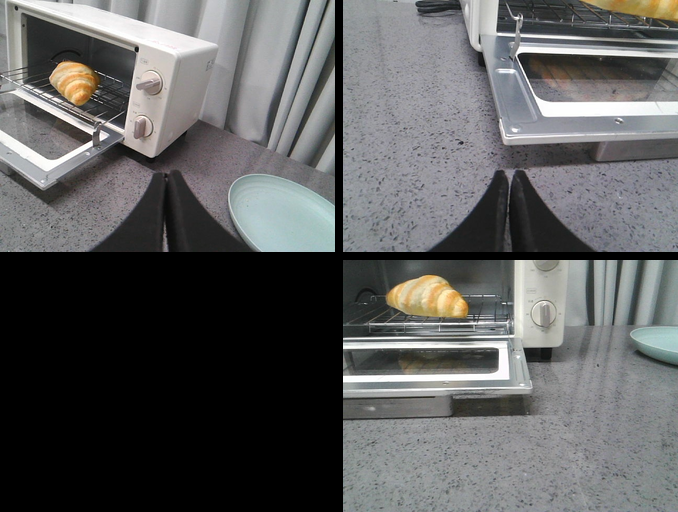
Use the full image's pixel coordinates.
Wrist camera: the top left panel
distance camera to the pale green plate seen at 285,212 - 16.4 inches
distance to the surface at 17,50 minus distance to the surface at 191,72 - 3.2 inches
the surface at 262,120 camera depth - 25.3 inches
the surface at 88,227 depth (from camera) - 12.6 inches
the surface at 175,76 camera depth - 14.9 inches
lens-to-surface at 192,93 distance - 18.9 inches
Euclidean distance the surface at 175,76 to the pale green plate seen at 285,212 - 11.1 inches
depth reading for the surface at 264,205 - 16.6 inches
